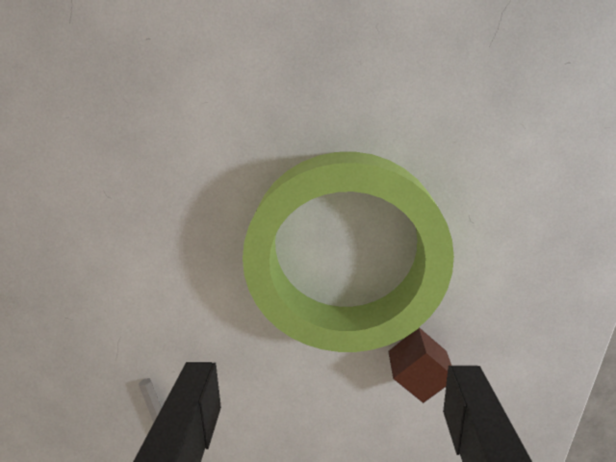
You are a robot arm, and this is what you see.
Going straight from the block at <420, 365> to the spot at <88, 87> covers 21.9 cm.
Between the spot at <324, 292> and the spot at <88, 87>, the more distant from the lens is the spot at <324, 292>.
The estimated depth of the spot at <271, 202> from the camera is 20.8 cm.
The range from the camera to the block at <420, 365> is 23.8 cm.
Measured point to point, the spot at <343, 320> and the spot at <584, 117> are 15.4 cm apart.
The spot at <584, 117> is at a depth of 21.0 cm.
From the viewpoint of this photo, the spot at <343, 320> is 24.2 cm away.
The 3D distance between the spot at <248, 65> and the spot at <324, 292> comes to 12.5 cm.
